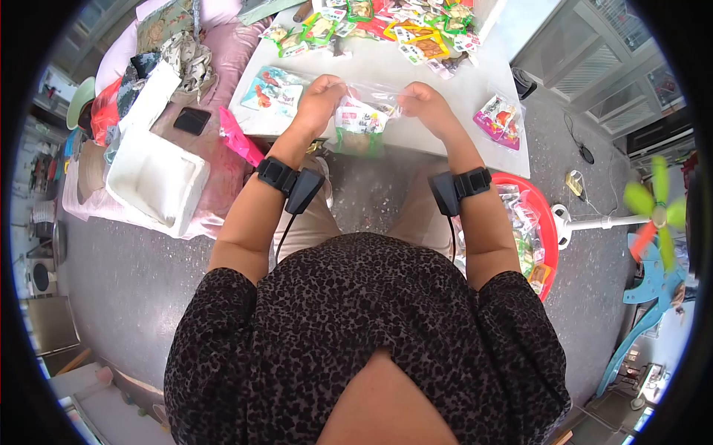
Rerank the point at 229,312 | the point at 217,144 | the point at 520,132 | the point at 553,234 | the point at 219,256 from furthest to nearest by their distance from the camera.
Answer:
the point at 553,234 → the point at 217,144 → the point at 520,132 → the point at 219,256 → the point at 229,312

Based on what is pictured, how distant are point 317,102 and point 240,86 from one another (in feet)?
1.197

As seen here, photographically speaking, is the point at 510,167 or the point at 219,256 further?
the point at 510,167

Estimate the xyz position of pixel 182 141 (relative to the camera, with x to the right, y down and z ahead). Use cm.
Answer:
(-51.0, -23.7, 48.1)

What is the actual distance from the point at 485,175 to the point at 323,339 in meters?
0.299

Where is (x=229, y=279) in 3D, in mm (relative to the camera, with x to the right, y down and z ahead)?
(-139, 61, 214)

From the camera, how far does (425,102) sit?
0.291 m

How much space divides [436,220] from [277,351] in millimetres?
423

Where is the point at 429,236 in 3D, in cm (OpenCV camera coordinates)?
(15.5, 3.0, 48.0)

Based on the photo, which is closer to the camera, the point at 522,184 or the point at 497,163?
the point at 497,163

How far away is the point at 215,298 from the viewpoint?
0.182 m

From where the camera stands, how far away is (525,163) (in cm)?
45.6

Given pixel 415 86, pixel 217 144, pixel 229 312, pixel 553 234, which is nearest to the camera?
pixel 229 312

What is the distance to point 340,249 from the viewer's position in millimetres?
273

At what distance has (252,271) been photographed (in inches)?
10.34

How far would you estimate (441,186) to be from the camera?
0.312m

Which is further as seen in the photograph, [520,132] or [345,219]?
[345,219]

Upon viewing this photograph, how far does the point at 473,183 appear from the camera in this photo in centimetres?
29.7

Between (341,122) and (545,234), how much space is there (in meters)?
0.976

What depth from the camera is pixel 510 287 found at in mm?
208

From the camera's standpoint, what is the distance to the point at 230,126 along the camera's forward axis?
1.497 feet

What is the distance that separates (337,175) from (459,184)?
0.672m

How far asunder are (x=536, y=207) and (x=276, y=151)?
1013 millimetres
